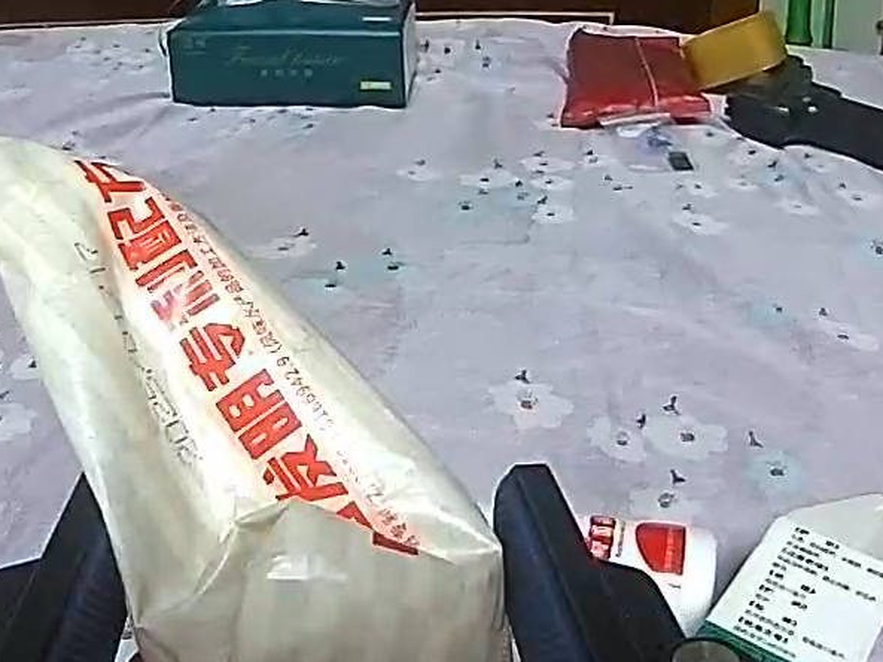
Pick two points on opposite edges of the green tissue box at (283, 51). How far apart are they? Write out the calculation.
Real size ≈ 15.2 cm
Endpoints: (167, 50), (415, 53)
Size in pixels = √((415 - 167)² + (53 - 50)²) = 248 px
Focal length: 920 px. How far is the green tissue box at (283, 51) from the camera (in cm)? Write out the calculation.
Distance = focal length × real size / size in pixels = 920 × 15.2 / 248 = 56.4 cm
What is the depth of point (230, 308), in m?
0.12
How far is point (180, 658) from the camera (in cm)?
9.8
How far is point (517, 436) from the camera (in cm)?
27.1
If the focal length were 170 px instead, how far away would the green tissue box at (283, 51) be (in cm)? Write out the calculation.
Distance = focal length × real size / size in pixels = 170 × 15.2 / 248 = 10.4 cm
